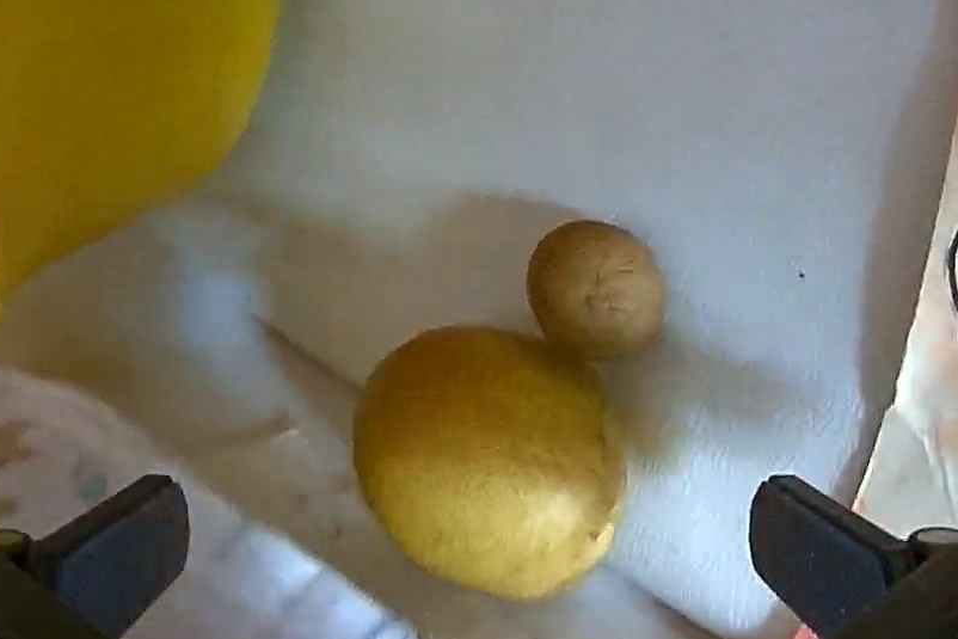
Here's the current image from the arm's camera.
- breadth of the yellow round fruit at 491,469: 6 cm
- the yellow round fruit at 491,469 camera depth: 17 cm
